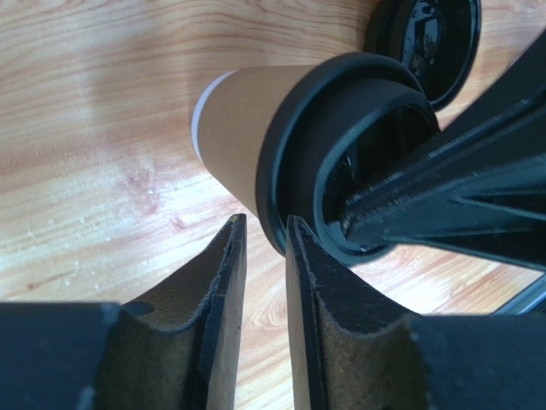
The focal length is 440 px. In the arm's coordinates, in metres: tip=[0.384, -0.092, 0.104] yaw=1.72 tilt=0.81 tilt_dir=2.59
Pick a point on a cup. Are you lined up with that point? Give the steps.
Cup: pixel (242, 134)
Going straight down, the gripper lands at: (162, 164)
Gap right in the image ≈ 0.013 m
Gap up in the image ≈ 0.024 m
Image right, in the arm's axes = (cos(yaw), sin(yaw)) = (cos(1.72), sin(1.72)) = (-0.149, 0.989)
Image up, in the arm's axes = (-sin(yaw), cos(yaw)) = (-0.989, -0.149)
Move = gap right · image right + gap up · image up = 0.013 · (-0.149, 0.989) + 0.024 · (-0.989, -0.149) = (-0.026, 0.009) m
Target = tip + move = (0.384, -0.092) + (-0.026, 0.009) = (0.358, -0.083) m
Length of the move = √((-0.026)² + 0.009²) = 0.028 m
Lined up (within 0.02 m)? 0.028 ≥ 0.02, so no
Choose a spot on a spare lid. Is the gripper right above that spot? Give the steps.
Spare lid: pixel (436, 23)
Going straight down, the gripper lands at: (162, 164)
Gap right in the image ≈ 0.186 m
Gap up in the image ≈ 0.075 m
Image right, in the arm's axes = (cos(yaw), sin(yaw)) = (cos(1.72), sin(1.72)) = (-0.149, 0.989)
Image up, in the arm's axes = (-sin(yaw), cos(yaw)) = (-0.989, -0.149)
Move = gap right · image right + gap up · image up = 0.186 · (-0.149, 0.989) + 0.075 · (-0.989, -0.149) = (-0.102, 0.173) m
Target = tip + move = (0.384, -0.092) + (-0.102, 0.173) = (0.282, 0.081) m
Length of the move = √((-0.102)² + 0.173²) = 0.201 m
Lined up (within 0.02 m)? 0.201 ≥ 0.02, so no
